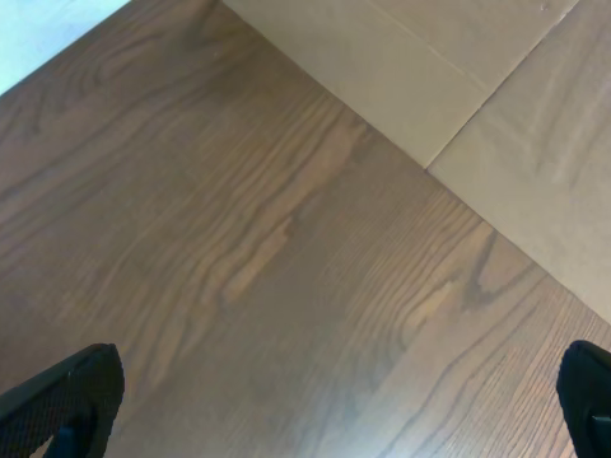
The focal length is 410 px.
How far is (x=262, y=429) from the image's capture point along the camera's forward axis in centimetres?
42.8

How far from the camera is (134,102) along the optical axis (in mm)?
507

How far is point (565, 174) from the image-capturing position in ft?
1.12

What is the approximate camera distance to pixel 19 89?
0.50m

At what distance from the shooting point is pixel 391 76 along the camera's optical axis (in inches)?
16.40

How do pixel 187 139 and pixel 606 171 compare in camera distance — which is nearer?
pixel 606 171

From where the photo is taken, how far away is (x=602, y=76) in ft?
0.83

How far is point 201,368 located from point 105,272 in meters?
0.14

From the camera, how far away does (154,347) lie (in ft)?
1.45

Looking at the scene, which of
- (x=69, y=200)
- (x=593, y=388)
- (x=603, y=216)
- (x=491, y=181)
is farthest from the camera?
(x=69, y=200)

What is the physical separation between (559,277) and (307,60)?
0.41 m

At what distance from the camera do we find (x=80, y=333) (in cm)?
44.2

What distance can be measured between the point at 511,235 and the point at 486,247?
3.1 centimetres

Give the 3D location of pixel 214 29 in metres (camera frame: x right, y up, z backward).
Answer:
(-0.115, 0.256, -0.538)

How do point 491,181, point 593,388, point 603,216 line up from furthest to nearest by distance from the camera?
point 491,181 → point 603,216 → point 593,388

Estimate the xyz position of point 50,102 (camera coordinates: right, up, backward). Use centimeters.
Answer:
(-29.4, 14.7, -50.1)

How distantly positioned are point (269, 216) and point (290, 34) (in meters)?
0.22

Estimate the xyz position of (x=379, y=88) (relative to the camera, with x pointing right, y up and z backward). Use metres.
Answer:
(0.082, 0.154, -0.445)

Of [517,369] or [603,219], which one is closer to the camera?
[603,219]

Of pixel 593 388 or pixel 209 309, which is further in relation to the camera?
pixel 209 309

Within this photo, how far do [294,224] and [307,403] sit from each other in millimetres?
196

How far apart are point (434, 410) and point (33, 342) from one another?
42.1cm

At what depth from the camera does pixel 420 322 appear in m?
0.46
